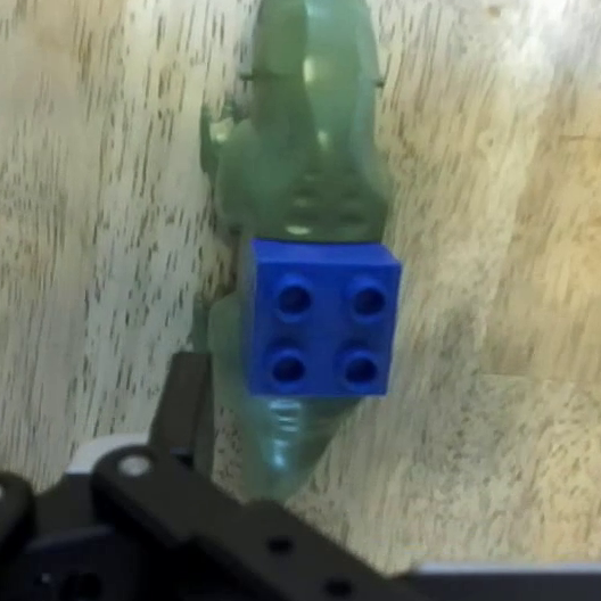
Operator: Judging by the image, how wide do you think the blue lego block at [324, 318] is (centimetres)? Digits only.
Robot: 3.5
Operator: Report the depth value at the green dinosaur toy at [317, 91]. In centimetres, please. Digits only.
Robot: 19.4
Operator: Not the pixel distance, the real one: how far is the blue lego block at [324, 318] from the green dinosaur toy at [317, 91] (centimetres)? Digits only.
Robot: 5.3
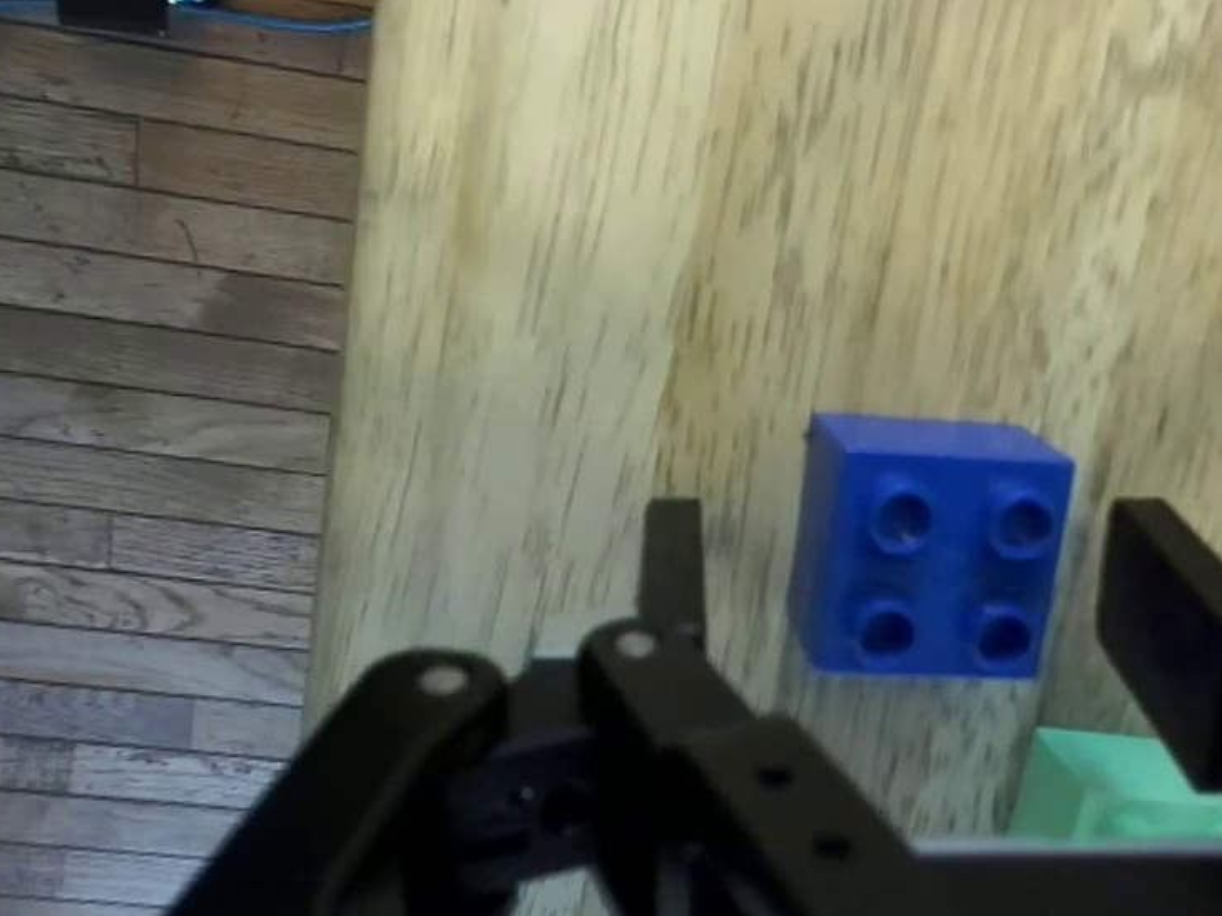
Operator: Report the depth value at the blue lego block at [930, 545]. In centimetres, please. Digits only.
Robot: 16.2
